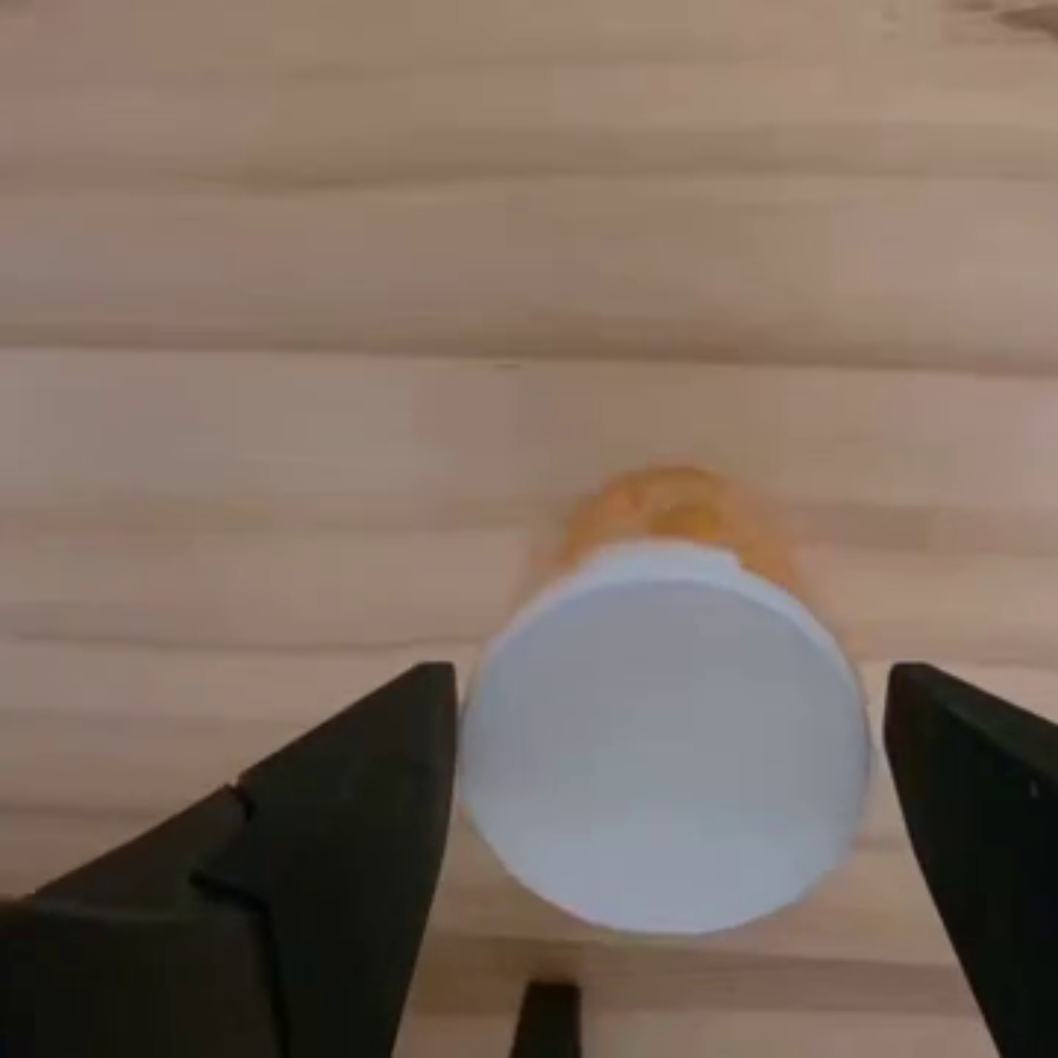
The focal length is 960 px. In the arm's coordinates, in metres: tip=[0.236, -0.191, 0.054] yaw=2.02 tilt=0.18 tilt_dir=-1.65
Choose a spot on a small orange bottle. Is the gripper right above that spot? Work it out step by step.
Small orange bottle: pixel (665, 730)
Where the gripper would land: (680, 698)
Gap right in the image: about -0.001 m
Gap up in the image: about -0.002 m
Image right, in the arm's axes = (cos(yaw), sin(yaw)) = (cos(2.02), sin(2.02)) = (-0.434, 0.901)
Image up, in the arm's axes = (-sin(yaw), cos(yaw)) = (-0.901, -0.434)
Move = gap right * image right + gap up * image up = -0.001 * (-0.434, 0.901) + (-0.002) * (-0.901, -0.434) = (0.002, 0.000) m
Goal = tip + move = (0.236, -0.191) + (0.002, 0.000) = (0.238, -0.191) m
Length of the move = sqrt(0.002^2 + 0.000^2) = 0.002 m
Lined up (within 0.02 m)? 0.002 < 0.02, so yes
